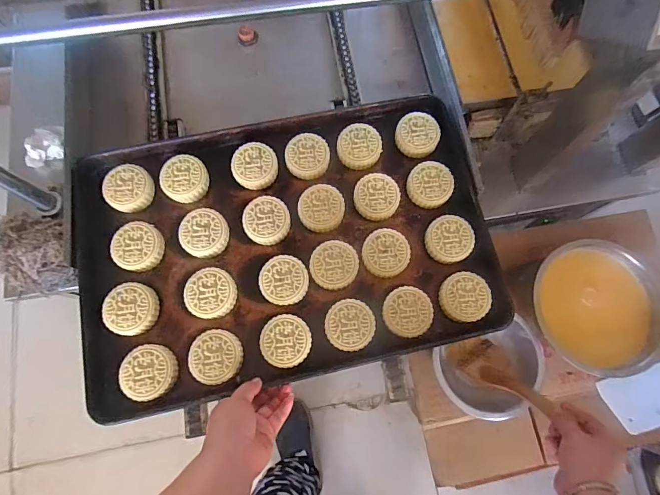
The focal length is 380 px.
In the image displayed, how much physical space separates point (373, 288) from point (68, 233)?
451 millimetres

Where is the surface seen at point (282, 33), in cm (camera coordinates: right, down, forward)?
(-9.1, -41.1, 74.2)

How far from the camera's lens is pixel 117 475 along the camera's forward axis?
3.800 feet

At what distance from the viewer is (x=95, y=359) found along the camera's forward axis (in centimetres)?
52.9

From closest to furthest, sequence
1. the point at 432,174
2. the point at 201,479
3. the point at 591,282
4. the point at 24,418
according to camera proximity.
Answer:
1. the point at 201,479
2. the point at 432,174
3. the point at 591,282
4. the point at 24,418

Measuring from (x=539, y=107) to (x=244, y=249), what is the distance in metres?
0.535

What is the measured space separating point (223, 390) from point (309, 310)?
0.161 metres

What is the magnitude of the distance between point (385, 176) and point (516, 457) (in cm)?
53.4

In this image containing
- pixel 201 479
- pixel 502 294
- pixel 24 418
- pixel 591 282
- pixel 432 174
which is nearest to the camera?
pixel 201 479

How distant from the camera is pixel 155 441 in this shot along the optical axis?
122.0 centimetres

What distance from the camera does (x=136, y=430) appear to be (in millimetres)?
1208

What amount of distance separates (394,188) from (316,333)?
9.85 inches

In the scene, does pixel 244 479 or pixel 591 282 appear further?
pixel 591 282

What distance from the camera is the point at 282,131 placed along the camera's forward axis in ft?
2.079

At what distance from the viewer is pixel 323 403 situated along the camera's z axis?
117.2cm

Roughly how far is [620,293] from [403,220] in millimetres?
418

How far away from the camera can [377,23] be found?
2.445ft

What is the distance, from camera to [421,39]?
0.711m

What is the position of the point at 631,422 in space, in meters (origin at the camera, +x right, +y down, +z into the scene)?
(0.547, 0.317, 0.679)

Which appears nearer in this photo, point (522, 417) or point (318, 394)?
point (522, 417)

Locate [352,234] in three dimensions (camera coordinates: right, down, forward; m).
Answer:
(0.036, -0.021, 0.599)

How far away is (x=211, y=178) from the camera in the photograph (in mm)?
623

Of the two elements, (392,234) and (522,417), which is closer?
(392,234)
